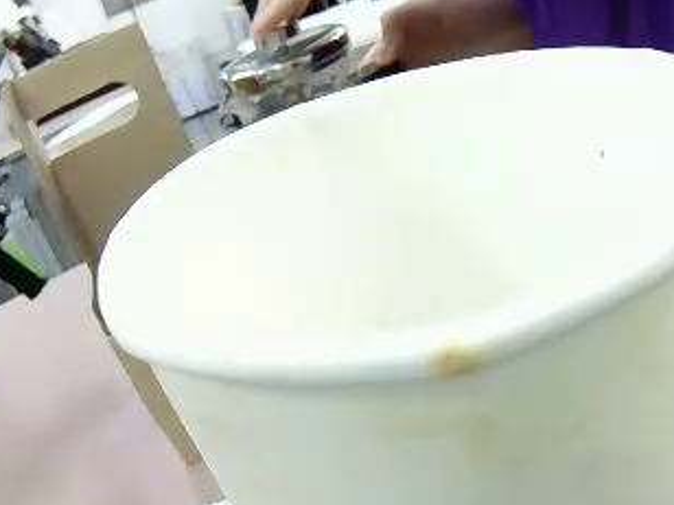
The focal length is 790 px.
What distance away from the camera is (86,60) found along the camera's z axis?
17.10 inches

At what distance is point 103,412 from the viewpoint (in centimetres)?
52.5

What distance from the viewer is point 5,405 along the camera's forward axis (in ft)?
1.95

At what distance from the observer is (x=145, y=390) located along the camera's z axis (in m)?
0.43

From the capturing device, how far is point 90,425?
1.703 ft

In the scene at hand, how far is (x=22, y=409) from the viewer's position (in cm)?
57.7

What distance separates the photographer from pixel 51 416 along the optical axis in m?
0.55

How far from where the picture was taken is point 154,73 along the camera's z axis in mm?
447
